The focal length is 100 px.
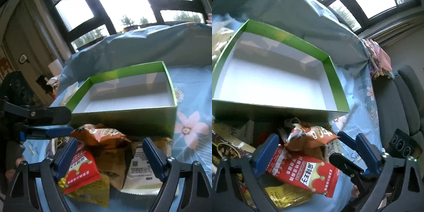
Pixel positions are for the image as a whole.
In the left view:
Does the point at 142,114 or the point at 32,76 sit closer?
the point at 142,114

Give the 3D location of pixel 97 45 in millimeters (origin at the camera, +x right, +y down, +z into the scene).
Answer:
(-51, -359, 516)

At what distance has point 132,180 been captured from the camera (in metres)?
0.106

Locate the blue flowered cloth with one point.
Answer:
(208, 91)

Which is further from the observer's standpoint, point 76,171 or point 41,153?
point 41,153

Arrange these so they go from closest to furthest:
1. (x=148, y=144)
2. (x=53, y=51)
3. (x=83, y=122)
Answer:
(x=148, y=144), (x=83, y=122), (x=53, y=51)

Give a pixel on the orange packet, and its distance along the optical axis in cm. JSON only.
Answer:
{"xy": [101, 135], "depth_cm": 14.0}

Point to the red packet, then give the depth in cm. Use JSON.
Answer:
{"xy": [81, 169], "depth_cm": 11.1}

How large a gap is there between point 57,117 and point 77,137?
0.089m

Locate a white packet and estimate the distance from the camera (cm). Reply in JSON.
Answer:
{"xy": [141, 168], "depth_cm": 11.2}

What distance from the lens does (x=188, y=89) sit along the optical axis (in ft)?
0.663

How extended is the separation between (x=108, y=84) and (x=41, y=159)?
344 mm

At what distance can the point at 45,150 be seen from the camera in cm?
25.4

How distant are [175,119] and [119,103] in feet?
0.583

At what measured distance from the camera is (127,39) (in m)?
0.422

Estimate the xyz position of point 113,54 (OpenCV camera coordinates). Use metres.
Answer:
(0.035, -0.274, 0.489)

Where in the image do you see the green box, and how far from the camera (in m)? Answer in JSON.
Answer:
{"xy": [126, 116], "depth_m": 0.160}

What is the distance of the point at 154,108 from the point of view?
0.419ft

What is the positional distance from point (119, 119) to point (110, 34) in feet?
3.847

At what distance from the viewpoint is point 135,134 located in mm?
186

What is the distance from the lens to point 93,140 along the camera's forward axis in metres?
0.140

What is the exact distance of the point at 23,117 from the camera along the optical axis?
0.071 m
